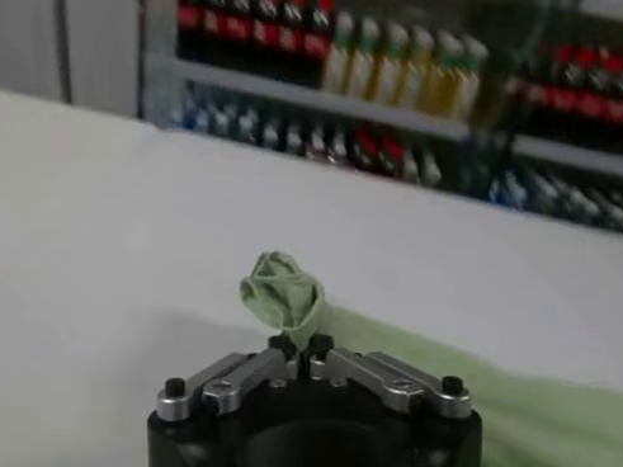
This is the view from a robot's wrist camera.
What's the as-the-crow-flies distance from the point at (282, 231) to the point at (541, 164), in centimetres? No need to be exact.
138 centimetres
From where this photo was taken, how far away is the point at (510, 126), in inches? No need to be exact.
45 inches
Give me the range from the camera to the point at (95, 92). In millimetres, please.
1872 millimetres
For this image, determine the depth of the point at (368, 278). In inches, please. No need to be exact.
15 inches
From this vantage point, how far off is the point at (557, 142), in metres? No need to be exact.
1.25 metres
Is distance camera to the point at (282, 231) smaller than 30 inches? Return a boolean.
true
